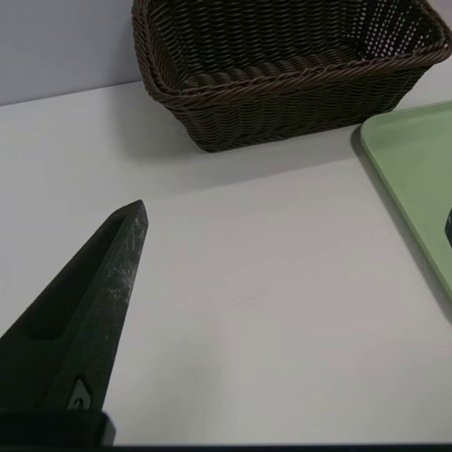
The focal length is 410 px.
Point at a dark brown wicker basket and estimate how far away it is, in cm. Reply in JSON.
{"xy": [275, 83], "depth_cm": 34.4}
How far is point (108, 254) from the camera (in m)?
0.097
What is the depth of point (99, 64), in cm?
50.0
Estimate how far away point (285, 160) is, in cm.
43.1
